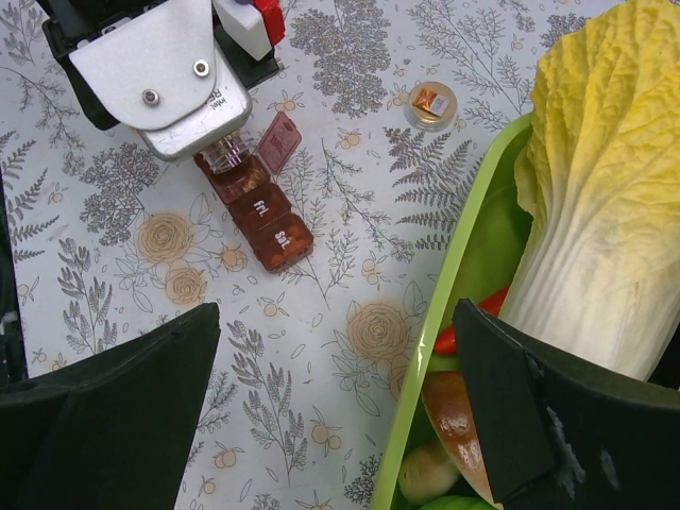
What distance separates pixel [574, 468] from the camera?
7.3 centimeters
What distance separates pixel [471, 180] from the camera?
32.6 centimeters
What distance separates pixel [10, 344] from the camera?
28.7 centimeters
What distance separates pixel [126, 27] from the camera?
13.7 centimeters
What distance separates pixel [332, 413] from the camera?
27.5 centimeters
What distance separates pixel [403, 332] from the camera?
29.1 centimeters
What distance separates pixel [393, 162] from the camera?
32.9 centimeters
